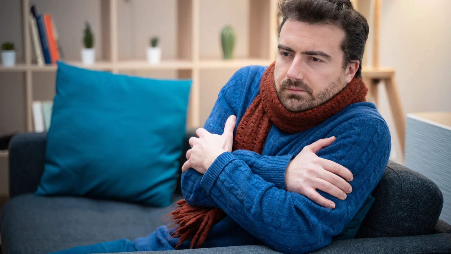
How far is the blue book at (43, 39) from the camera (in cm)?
263.5
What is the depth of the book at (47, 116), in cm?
251.6
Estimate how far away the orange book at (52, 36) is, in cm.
266.0
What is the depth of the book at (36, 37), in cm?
262.5
